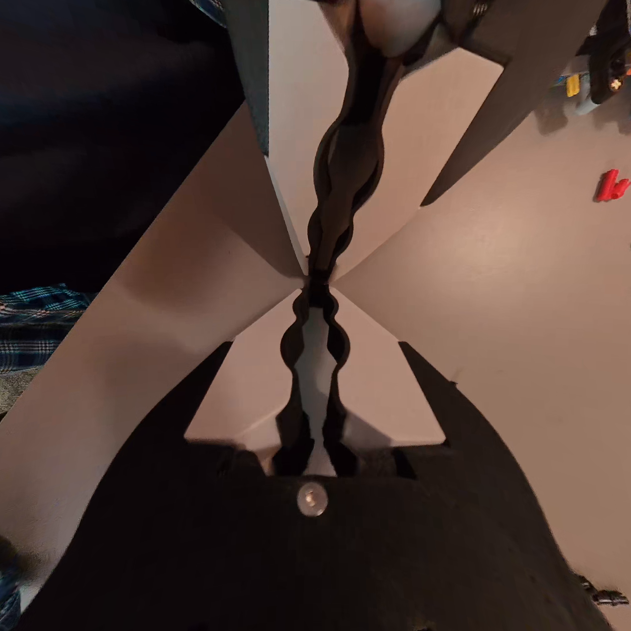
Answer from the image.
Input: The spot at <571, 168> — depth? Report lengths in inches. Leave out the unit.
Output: 5.7
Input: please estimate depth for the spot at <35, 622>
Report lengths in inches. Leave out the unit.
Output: 1.5
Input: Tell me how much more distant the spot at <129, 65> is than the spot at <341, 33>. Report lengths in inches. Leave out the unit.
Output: 2.0
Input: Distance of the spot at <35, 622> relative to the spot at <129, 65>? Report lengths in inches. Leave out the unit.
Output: 7.6
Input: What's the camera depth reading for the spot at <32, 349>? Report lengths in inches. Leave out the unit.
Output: 7.6
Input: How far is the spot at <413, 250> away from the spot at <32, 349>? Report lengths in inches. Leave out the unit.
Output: 10.8
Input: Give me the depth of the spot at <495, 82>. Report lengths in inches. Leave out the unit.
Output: 2.8
